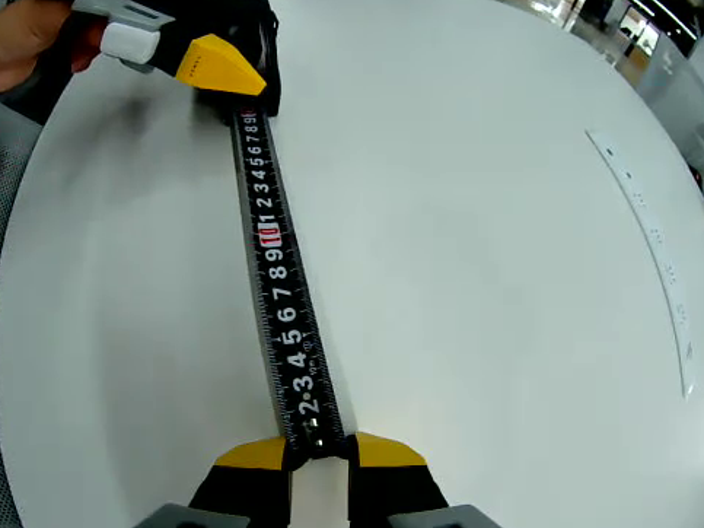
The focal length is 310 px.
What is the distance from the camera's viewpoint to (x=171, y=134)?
6.93 inches

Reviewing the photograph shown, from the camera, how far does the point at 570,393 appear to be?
0.468 feet

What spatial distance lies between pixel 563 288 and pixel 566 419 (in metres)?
0.083

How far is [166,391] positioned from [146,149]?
0.531 feet

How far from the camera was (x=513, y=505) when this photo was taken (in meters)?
0.116

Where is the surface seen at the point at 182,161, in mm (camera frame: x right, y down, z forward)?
(-106, -68, 168)

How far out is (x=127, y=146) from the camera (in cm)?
17.0

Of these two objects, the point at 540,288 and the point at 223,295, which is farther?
the point at 540,288

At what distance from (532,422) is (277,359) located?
14.3cm

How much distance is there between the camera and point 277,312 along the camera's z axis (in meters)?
0.120

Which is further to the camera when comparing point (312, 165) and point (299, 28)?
point (299, 28)

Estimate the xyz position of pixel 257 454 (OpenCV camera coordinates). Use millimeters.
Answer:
(-28, 59, 79)

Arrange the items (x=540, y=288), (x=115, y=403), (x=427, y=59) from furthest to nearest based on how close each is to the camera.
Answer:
(x=427, y=59) → (x=540, y=288) → (x=115, y=403)

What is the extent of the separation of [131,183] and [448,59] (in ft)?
0.956

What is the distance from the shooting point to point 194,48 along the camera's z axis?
11.7 cm

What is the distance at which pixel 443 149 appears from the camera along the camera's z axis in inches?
7.53

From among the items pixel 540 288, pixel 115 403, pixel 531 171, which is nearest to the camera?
pixel 115 403

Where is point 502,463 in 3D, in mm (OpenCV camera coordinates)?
(84, 103, 125)

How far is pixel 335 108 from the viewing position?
195mm

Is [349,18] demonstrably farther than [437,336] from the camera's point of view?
Yes

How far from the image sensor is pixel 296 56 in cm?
21.8

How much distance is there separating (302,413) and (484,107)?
25.5cm

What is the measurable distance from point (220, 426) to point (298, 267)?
0.083 meters
